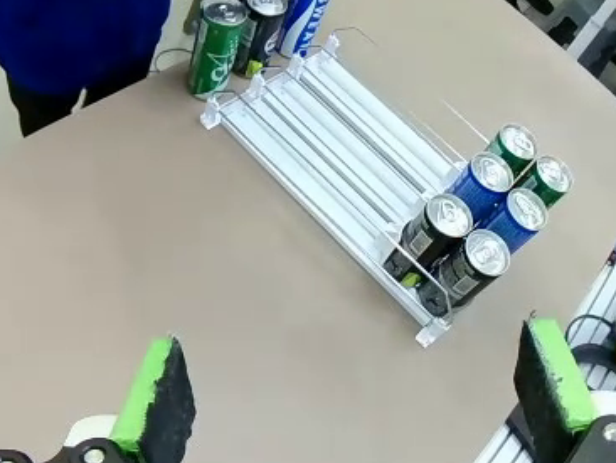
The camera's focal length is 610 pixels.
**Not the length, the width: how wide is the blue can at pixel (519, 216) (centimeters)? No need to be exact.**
From the image, the width of the blue can at pixel (519, 216) is estimated at 6 cm.

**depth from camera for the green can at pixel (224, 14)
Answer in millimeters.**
Relative to the camera, the green can at pixel (224, 14) sits at a depth of 670 mm.

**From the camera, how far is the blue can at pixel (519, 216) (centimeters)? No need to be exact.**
Measured from the camera, the blue can at pixel (519, 216) is 61 cm away.

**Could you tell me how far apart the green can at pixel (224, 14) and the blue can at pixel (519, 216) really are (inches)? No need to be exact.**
The distance of the green can at pixel (224, 14) from the blue can at pixel (519, 216) is about 15 in.

